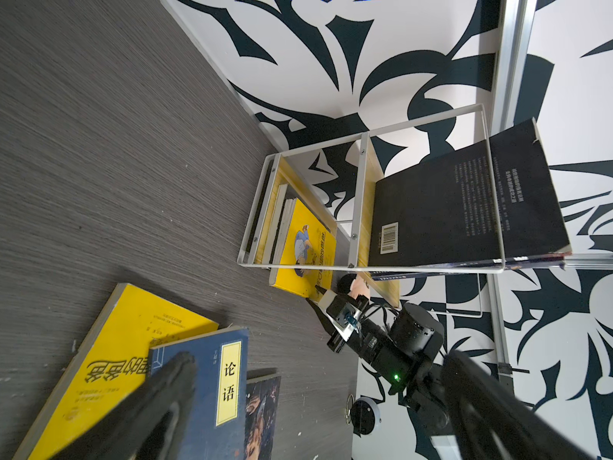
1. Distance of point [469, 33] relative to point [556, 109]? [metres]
About 0.21 metres, straight-line.
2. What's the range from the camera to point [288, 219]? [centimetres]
I'd say 44 centimetres.
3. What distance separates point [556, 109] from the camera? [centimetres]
About 39 centimetres from the camera.
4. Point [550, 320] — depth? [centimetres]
About 78 centimetres from the camera.
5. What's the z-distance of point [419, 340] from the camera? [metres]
Looks like 0.38 metres.
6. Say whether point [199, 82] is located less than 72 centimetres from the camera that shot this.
Yes.
